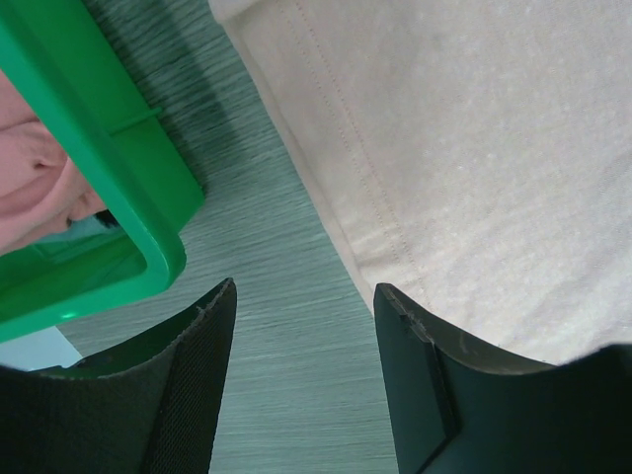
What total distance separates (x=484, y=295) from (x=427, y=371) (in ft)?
0.416

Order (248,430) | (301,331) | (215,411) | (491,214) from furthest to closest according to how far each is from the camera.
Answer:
(248,430), (301,331), (491,214), (215,411)

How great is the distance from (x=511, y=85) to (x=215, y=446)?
1.123 ft

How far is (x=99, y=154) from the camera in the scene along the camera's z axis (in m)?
0.132

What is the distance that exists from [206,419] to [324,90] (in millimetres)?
130

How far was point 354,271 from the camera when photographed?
20.6 centimetres

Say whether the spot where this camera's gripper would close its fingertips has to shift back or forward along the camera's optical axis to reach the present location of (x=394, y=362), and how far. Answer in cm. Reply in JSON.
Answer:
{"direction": "back", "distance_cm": 3.4}

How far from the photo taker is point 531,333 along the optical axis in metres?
0.199

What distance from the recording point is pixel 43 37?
5.19 inches

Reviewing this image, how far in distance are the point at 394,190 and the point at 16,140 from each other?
0.164 meters

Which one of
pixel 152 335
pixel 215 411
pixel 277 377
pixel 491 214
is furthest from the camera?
pixel 277 377

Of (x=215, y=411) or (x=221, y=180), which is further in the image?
(x=221, y=180)

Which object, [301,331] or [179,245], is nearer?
[179,245]

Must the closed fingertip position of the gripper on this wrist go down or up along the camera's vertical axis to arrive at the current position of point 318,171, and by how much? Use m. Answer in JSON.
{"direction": "up", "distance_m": 0.050}

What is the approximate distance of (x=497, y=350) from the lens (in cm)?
8.2

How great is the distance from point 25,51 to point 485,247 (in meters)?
0.191

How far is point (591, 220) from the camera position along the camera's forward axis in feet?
0.539

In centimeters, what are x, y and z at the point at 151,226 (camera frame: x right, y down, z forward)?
(-6.1, -0.5, 14.3)

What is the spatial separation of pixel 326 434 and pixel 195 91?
24.9 centimetres

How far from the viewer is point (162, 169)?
0.172 metres

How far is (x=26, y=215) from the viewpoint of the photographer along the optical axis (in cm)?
18.0

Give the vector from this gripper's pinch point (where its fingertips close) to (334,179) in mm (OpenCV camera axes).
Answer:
(11, -46, 33)

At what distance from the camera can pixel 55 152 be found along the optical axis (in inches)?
6.44

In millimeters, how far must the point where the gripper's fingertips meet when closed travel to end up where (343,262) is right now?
59

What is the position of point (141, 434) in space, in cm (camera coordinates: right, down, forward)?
(-2.9, 3.3, 6.4)

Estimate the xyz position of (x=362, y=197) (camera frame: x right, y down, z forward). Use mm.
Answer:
(22, -20, 183)

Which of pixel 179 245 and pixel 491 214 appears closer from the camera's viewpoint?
pixel 179 245
